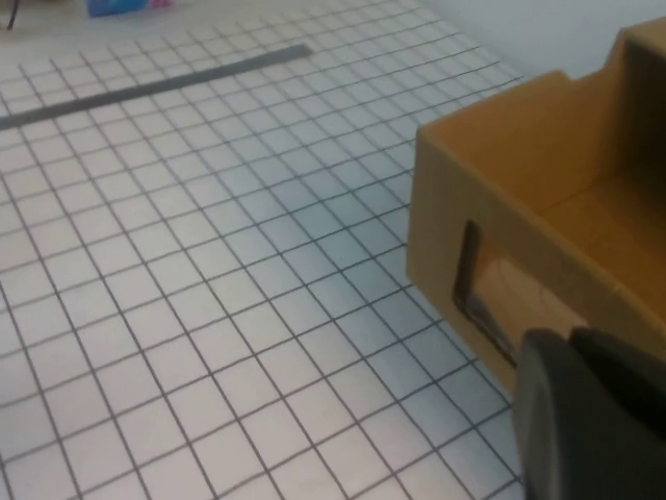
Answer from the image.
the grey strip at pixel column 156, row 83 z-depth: 76.5cm
